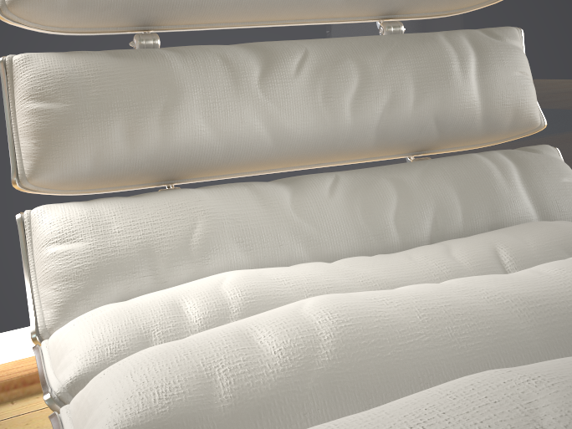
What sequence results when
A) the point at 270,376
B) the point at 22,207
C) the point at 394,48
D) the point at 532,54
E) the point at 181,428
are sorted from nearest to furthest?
the point at 181,428 → the point at 270,376 → the point at 394,48 → the point at 22,207 → the point at 532,54

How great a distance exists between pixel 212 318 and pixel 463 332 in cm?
18

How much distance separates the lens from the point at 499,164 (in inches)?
28.8

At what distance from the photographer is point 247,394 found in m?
0.34

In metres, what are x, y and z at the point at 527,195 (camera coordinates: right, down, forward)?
(0.23, -0.02, 0.72)

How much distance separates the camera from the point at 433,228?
2.22 ft

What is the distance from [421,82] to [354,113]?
0.08 m

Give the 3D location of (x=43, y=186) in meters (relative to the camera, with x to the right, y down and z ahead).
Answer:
(-0.21, -0.02, 0.64)

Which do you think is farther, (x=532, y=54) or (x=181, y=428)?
(x=532, y=54)

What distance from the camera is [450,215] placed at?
2.24 feet

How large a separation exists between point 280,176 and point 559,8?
834 mm

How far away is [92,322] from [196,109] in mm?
228

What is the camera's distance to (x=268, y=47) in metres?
0.70

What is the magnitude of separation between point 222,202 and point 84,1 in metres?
0.23

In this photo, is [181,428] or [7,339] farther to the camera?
[7,339]

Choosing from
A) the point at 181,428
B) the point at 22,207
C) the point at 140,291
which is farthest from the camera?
the point at 22,207

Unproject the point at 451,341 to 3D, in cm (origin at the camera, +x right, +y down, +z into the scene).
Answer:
(8, 6, 38)

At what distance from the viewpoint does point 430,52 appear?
0.75 meters

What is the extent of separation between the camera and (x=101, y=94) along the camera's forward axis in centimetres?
63

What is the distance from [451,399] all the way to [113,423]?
147mm

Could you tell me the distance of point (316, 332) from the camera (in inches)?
14.6

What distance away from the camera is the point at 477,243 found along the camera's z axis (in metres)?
0.61
